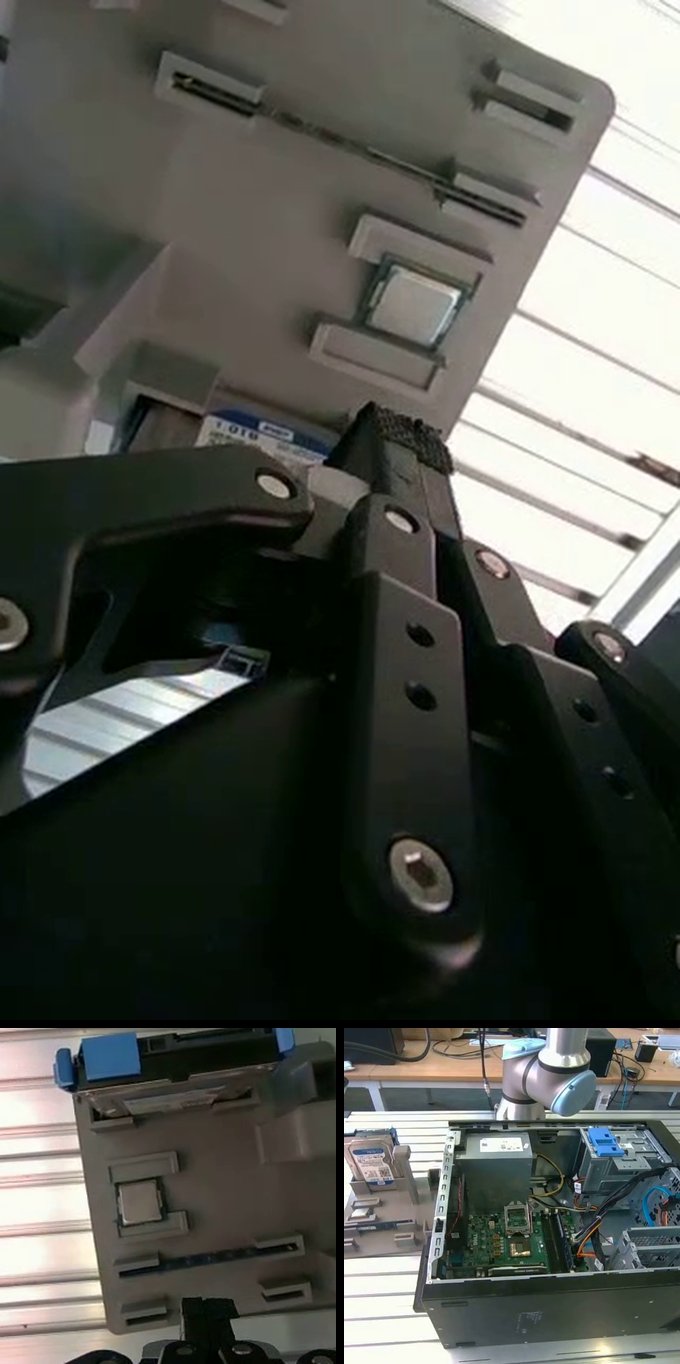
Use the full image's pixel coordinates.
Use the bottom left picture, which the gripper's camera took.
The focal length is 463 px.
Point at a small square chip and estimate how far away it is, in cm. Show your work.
Position in the image: (139, 1204)
Endpoints: (117, 1206), (161, 1200)
Apparent span = √((161 - 117)² + (1206 - 1200)²) = 44 px
True span ≈ 3.4 cm
Depth = focal length × true span / apparent span = 463 × 3.4 / 44 = 35.8 cm
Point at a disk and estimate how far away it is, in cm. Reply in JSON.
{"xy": [190, 1049], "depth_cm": 22.5}
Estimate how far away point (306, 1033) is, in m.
0.385
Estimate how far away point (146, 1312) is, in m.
0.343
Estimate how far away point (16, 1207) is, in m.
0.373
